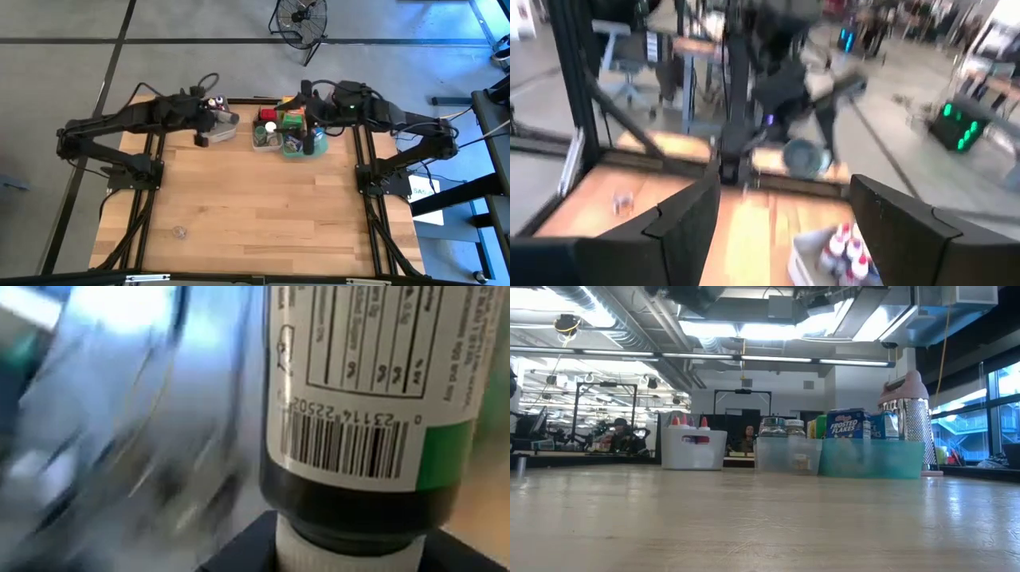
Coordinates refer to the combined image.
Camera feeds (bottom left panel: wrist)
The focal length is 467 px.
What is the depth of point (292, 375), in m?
0.068
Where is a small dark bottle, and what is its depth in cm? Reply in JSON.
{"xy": [382, 317], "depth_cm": 6.2}
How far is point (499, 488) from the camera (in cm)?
40.1
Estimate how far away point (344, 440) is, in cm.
6.8
